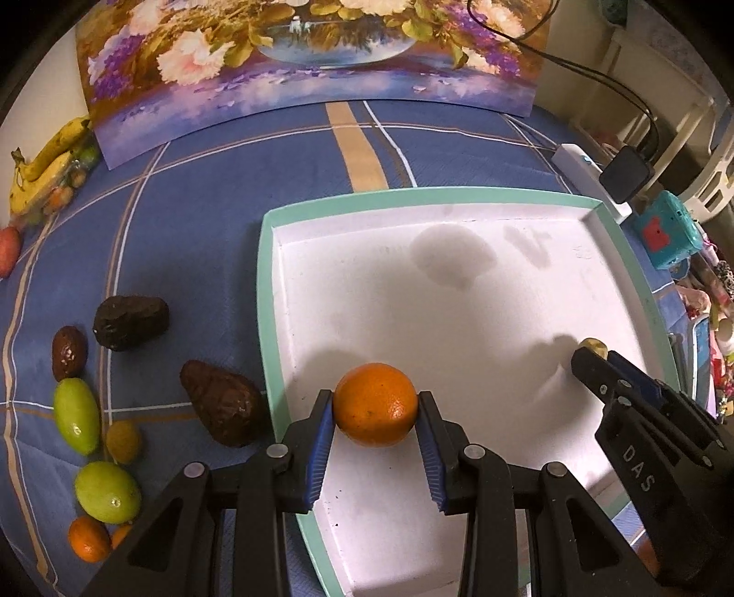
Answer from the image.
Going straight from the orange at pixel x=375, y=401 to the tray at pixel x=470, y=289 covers 98 millimeters.
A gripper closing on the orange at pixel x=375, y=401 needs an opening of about 33 millimeters.
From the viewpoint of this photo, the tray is 163 millimeters away.
